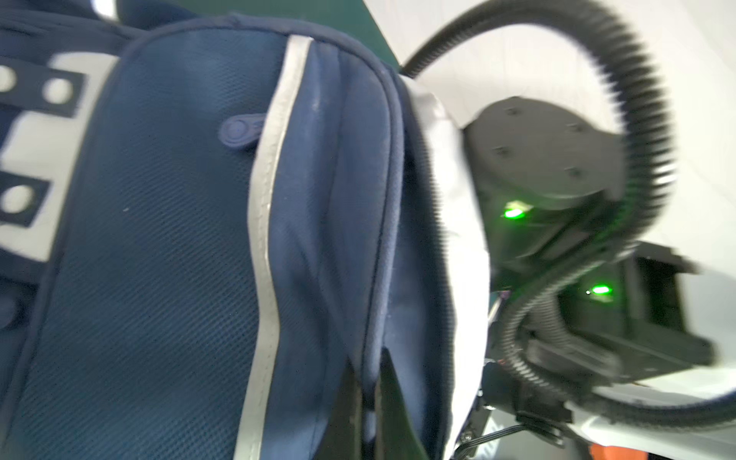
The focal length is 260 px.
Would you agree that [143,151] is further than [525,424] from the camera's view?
No

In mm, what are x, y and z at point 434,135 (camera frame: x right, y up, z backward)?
(28, 33, -104)

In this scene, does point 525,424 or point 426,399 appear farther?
point 525,424

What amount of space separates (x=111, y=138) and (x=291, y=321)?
4.18 inches

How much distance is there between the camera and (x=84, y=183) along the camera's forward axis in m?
0.108

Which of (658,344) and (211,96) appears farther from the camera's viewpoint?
(658,344)

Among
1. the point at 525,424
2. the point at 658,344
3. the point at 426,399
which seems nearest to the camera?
the point at 426,399

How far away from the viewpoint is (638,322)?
13.9 cm

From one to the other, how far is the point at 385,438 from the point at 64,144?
166 mm

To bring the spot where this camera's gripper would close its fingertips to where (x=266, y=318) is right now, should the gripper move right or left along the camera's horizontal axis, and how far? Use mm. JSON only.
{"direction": "left", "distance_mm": 39}

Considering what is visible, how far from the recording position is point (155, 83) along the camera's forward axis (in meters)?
0.111

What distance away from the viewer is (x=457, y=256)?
0.098m

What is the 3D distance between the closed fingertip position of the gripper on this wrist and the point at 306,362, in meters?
0.024

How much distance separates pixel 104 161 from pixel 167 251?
1.87 inches

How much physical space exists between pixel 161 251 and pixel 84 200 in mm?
41

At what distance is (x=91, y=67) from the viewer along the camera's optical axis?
0.121m

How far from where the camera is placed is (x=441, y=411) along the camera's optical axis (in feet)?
0.301

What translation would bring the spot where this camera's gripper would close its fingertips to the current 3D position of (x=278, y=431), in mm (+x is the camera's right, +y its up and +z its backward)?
(-33, -24, -5)

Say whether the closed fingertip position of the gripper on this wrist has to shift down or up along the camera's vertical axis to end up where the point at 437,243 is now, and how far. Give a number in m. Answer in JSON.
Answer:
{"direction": "up", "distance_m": 0.044}

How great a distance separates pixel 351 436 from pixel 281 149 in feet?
0.274

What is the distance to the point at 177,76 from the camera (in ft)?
0.357

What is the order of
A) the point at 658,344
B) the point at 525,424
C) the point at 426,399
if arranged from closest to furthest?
the point at 426,399 → the point at 658,344 → the point at 525,424

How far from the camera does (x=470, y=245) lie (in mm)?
102

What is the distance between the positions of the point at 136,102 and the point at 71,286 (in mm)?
76

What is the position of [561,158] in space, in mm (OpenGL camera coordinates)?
(80, 25, -105)

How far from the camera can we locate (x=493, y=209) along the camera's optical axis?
0.113 m

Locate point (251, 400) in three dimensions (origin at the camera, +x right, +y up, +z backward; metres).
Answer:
(-0.045, -0.066, -0.102)
